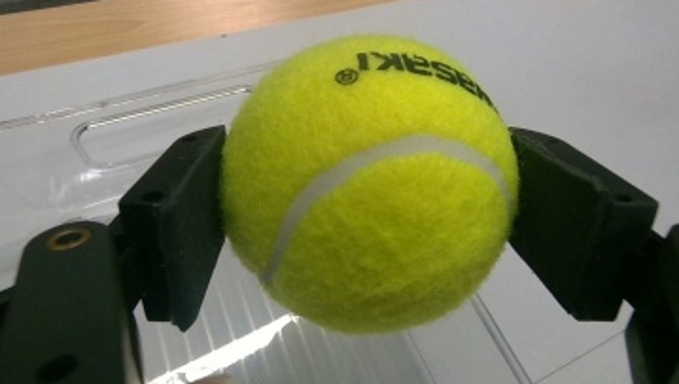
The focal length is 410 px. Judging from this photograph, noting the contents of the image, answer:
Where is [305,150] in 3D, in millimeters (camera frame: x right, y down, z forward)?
(-5, -6, 64)

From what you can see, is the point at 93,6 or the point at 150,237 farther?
the point at 93,6

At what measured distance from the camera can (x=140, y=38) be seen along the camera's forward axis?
329 millimetres

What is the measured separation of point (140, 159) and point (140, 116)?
0.035 meters

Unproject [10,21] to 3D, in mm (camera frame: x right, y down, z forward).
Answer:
(-262, -135, 323)

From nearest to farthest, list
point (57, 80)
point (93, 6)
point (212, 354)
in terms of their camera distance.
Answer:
point (212, 354) → point (57, 80) → point (93, 6)

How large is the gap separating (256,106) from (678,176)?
1.099ft

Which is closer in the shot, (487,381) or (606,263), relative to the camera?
(606,263)

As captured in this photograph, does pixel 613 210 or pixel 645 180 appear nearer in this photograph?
pixel 613 210

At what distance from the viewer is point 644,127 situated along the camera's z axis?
312 mm

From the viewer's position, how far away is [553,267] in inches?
3.34

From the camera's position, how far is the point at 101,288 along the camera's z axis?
0.198 ft

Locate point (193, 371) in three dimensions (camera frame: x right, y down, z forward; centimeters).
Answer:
(-6.6, 8.1, 18.4)

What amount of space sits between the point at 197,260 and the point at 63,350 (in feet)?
0.107

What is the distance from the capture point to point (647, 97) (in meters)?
0.332

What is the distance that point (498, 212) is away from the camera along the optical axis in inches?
2.86

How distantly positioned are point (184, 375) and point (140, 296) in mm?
128

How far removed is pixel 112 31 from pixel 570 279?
36.9 cm

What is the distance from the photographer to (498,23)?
36.4 centimetres

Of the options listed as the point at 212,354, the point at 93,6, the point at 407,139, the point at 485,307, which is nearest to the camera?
the point at 407,139

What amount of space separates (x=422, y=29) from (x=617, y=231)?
12.21 inches

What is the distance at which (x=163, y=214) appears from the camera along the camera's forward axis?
7.0cm

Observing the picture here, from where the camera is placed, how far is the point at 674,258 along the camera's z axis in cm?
6.6
